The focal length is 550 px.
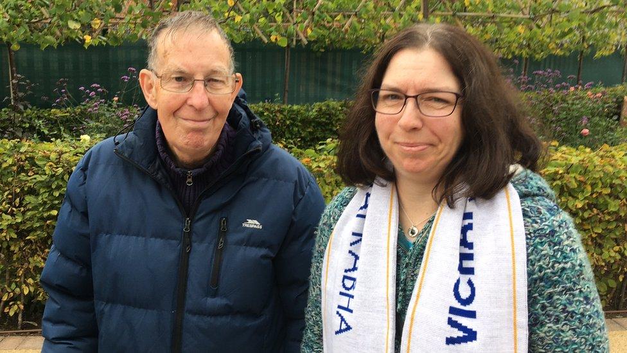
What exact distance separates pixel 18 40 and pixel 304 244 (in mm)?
5067

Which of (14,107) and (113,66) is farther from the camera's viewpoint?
(113,66)

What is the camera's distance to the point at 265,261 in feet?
6.22

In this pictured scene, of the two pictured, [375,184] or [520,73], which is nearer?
[375,184]

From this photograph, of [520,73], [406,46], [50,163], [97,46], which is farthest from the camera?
[520,73]

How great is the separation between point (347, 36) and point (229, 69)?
8114 millimetres

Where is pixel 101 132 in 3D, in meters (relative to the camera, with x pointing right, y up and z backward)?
(-2.50, 0.52, -6.46)

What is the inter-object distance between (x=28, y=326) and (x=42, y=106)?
6.24 metres

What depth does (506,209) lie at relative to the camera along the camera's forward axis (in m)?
1.47

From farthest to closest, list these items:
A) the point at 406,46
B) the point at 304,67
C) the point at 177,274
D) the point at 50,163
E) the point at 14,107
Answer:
the point at 304,67, the point at 14,107, the point at 50,163, the point at 177,274, the point at 406,46

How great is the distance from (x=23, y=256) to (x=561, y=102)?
7193 mm

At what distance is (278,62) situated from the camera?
432 inches

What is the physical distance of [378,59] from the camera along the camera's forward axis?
1.62 metres

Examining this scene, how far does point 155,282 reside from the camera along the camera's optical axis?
1.87 m

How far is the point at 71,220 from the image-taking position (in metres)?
1.97

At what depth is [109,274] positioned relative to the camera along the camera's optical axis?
190cm

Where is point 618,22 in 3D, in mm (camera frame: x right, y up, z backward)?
(3214, 1619, -5766)

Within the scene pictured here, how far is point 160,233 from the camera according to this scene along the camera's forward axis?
6.18 feet

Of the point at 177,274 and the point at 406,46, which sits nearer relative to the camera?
the point at 406,46

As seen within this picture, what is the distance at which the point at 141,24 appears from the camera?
520 centimetres

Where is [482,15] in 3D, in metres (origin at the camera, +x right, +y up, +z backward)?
(1.68, 1.60, -5.43)

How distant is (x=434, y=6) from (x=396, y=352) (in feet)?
16.7

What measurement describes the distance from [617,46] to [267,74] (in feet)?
30.8
